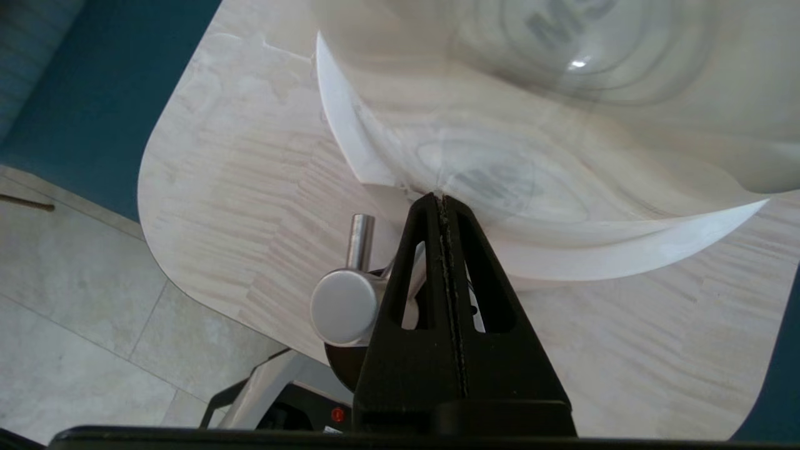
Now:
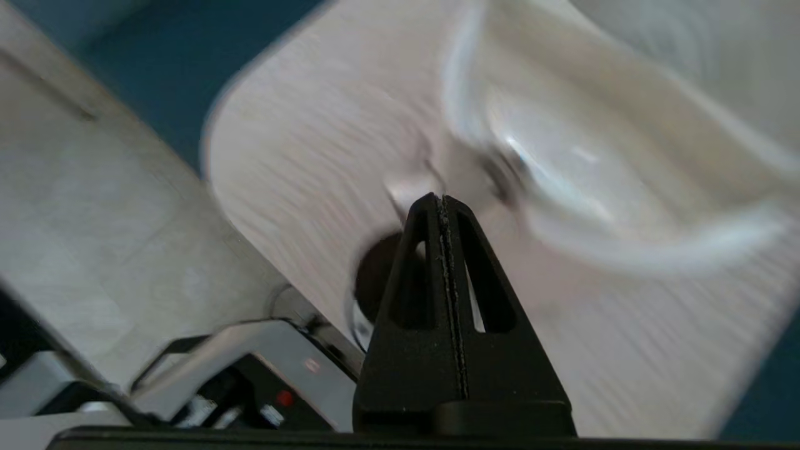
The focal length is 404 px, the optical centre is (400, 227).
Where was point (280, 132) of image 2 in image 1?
[209, 183]
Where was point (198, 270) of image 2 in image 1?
[214, 315]
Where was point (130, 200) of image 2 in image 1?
[123, 273]
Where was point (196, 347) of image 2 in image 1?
[239, 394]
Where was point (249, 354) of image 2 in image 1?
[289, 384]
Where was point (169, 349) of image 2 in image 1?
[215, 404]
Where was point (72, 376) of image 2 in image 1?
out of view
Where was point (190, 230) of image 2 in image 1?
hidden
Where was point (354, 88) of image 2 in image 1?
[270, 103]
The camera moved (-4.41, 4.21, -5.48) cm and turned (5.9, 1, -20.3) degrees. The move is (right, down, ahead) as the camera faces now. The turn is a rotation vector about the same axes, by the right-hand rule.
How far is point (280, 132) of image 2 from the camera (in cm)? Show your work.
In image 1: (209, 183)
Lens distortion: small
With the camera's turn undone = (209, 183) rotated by (-5.9, -1, 20.3) degrees = (223, 160)
Parallax in x = 223 - 280 = -57 px
Pixels from centre = 223 - 400 = -177 px
Depth = (focal length · move right - pixels from centre · move ahead) / parallax = (404 · (-4.41) - (-177) · (-5.48)) / (-57) = (-1781.64 - 969.96) / (-57) = -2751.6 / (-57) = 48.3 cm
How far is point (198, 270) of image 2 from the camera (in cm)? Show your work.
In image 1: (214, 315)
Lens distortion: small
With the camera's turn undone = (214, 315) rotated by (-5.9, -1, 20.3) degrees = (175, 286)
Parallax in x = 175 - 198 = -23 px
Pixels from centre = 175 - 400 = -225 px
Depth = (focal length · move right - pixels from centre · move ahead) / parallax = (404 · (-4.41) - (-225) · (-5.48)) / (-23) = (-1781.64 - 1233) / (-23) = -3014.64 / (-23) = 131.1 cm
